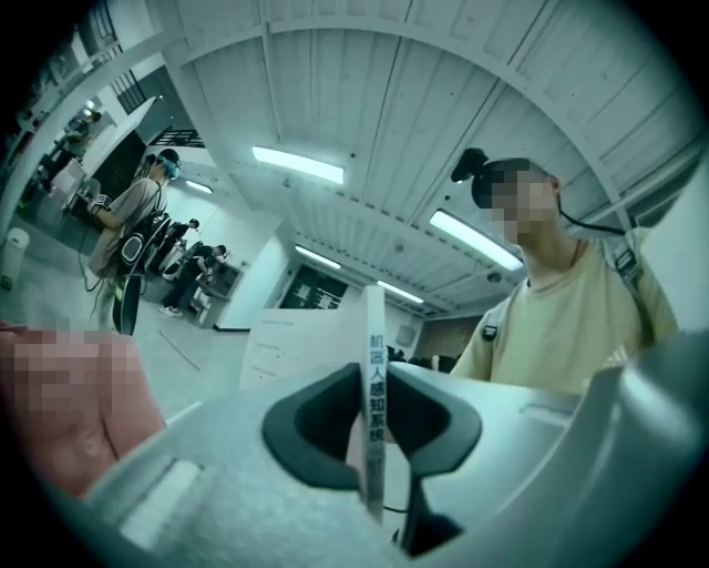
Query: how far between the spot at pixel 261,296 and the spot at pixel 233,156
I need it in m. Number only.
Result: 3.05
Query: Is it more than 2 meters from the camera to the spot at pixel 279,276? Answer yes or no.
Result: Yes.
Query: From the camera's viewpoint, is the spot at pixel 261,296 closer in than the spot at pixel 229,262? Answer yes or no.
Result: No.
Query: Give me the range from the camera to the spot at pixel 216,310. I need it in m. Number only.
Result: 2.46
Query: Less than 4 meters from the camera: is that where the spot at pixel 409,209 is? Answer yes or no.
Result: Yes.
